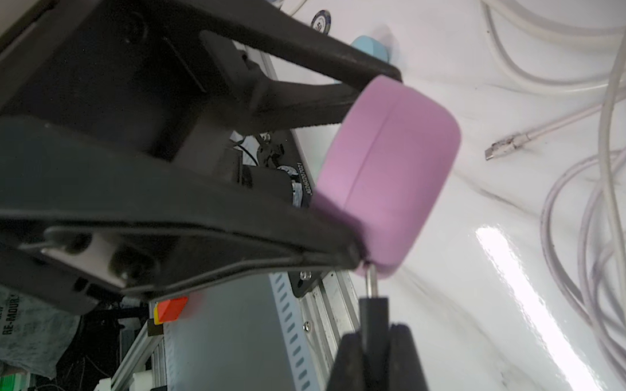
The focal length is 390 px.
Comparing how far the purple case located at (387, 169) and the loose plug located at (507, 152) are from the camera, the nearer is the purple case.
Comparing how far the surface at (469, 27) and the surface at (586, 201) are from the camera, the nearer is the surface at (586, 201).
Comparing how far the surface at (504, 267) and the surface at (203, 42) are from the camera, the nearer is the surface at (203, 42).
Comparing how far the surface at (496, 119) and the surface at (152, 42) are from the camera, the nearer is the surface at (152, 42).
From where the picture was taken, the surface at (564, 67) is about 216 mm away.
The straight-line distance between the surface at (469, 27) and the purple case located at (387, 169) is 248 mm.
